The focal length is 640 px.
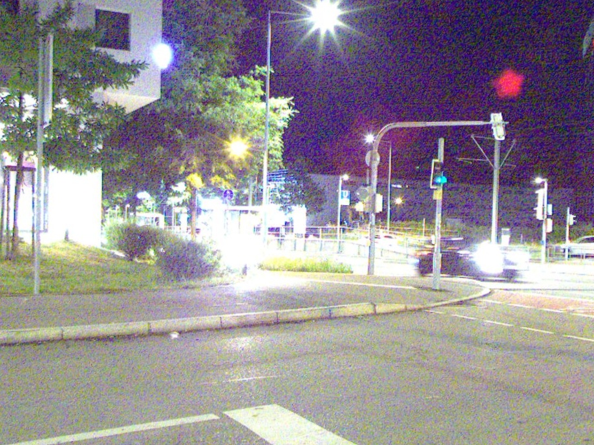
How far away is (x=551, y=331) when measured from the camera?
925 centimetres

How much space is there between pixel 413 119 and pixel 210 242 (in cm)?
1289

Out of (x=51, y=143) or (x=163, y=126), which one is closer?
(x=51, y=143)

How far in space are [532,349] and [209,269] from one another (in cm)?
687

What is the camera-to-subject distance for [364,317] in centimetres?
976

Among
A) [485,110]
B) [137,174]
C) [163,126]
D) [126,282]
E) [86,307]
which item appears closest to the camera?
[86,307]

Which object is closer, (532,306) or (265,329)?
(265,329)

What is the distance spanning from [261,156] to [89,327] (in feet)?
70.5

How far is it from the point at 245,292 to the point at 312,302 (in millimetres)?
1149

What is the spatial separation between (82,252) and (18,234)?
181cm

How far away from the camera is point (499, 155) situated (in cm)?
4027

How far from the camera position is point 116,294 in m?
9.25

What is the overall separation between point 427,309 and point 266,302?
2982 mm

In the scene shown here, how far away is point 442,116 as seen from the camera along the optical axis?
24.2m

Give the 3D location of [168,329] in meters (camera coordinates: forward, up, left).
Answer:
(8.01, -1.31, 1.65)

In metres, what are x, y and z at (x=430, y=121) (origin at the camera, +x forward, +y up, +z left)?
(23.96, 3.57, -4.80)

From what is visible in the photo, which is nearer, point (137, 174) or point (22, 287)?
point (22, 287)

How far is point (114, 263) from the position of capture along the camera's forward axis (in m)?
13.7

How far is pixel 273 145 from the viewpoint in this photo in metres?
33.1

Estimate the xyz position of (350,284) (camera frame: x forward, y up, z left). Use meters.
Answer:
(13.30, -1.23, -1.07)

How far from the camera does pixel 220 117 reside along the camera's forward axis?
28.9m

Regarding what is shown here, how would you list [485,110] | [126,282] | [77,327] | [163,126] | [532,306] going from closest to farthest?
[77,327]
[126,282]
[532,306]
[485,110]
[163,126]

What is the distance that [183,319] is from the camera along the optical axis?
821 centimetres
